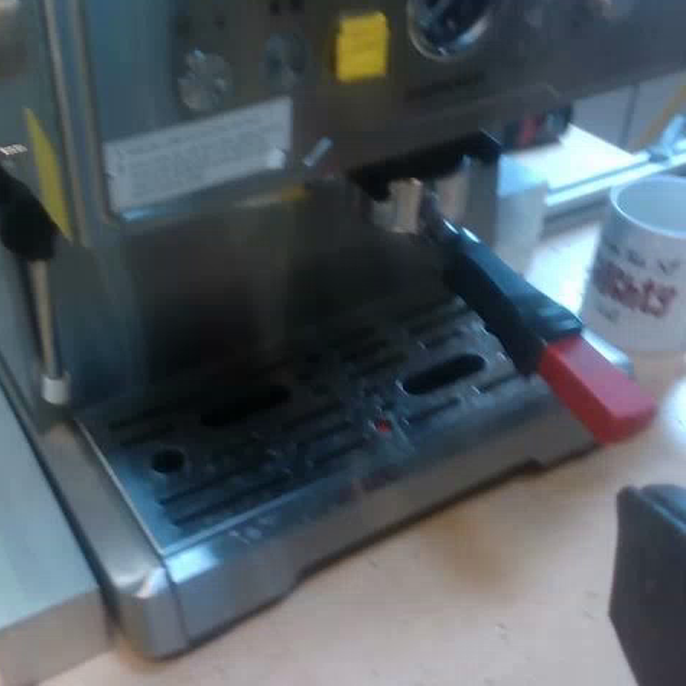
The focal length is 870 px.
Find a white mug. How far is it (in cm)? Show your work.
Pixel: (646, 267)
Edges: (633, 184), (633, 351)
Span in the image = 351 - 184 = 167 px
Actual span: about 11.3 cm
Distance = focal length * actual span / span in the image = 870 * 11.3 / 167 = 58.9 cm
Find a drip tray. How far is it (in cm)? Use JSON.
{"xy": [312, 426], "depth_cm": 47.0}
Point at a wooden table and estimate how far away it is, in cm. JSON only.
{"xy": [412, 600], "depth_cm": 44.9}
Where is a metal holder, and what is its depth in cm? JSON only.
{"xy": [498, 296], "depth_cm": 40.1}
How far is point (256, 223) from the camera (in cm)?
47.6
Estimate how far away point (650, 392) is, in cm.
56.8
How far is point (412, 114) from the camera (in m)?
0.33
